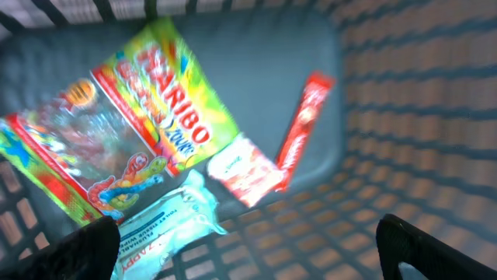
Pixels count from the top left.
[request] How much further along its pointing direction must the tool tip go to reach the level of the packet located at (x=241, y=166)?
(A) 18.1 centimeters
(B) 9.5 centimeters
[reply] (A)
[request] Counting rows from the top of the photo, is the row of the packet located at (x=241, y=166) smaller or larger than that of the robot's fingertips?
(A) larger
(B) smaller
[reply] (B)
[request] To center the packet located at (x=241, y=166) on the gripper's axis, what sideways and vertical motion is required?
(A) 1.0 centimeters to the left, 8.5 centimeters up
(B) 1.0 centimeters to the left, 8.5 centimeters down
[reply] (B)
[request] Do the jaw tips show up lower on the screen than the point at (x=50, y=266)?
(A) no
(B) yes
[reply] (A)
